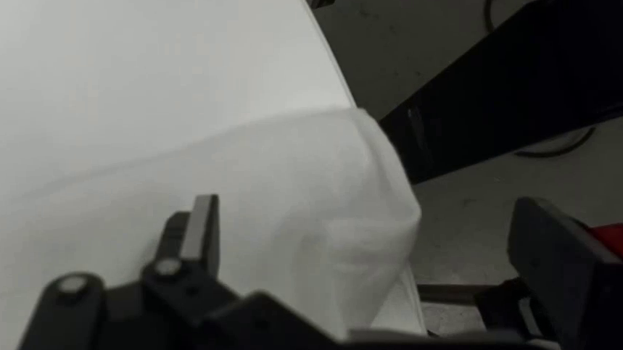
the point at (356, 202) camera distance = 17.9 cm
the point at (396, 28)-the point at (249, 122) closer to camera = the point at (249, 122)
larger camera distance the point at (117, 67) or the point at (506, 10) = the point at (506, 10)
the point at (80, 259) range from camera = 17.4 cm
